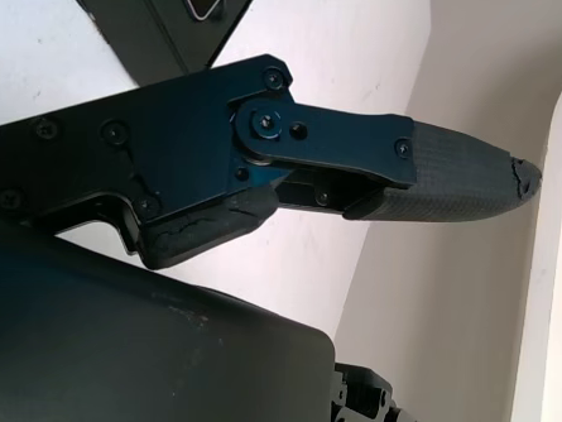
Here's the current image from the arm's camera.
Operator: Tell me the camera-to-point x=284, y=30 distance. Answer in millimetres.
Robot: 412 millimetres
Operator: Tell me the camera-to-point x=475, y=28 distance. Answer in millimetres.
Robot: 1119 millimetres
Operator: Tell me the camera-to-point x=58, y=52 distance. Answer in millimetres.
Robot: 219 millimetres
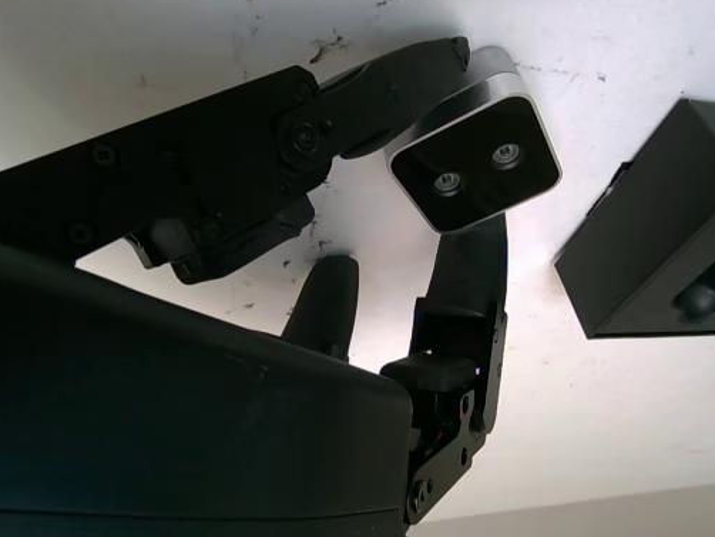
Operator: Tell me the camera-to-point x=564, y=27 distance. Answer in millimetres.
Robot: 154 millimetres
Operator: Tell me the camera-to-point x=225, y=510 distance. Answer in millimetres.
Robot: 67 millimetres
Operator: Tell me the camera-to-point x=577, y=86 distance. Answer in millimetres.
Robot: 171 millimetres
